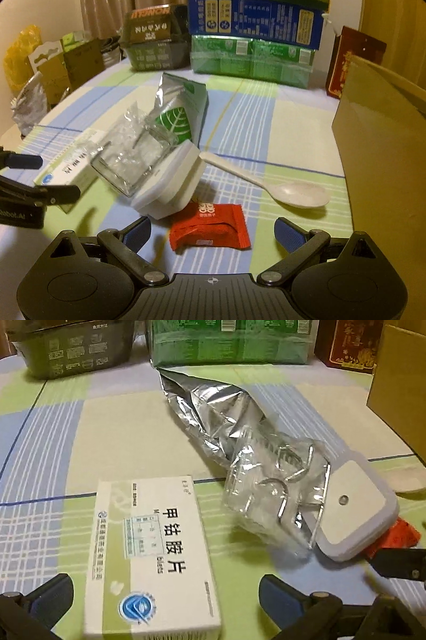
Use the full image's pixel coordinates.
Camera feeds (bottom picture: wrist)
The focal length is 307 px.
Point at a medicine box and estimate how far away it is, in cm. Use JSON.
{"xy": [152, 562], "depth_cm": 16.7}
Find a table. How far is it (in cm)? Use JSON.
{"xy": [30, 472], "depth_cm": 26.2}
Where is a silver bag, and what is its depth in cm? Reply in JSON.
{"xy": [213, 414], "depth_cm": 25.7}
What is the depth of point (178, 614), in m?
0.145
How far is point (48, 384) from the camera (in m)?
0.394
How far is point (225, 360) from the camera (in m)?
0.419
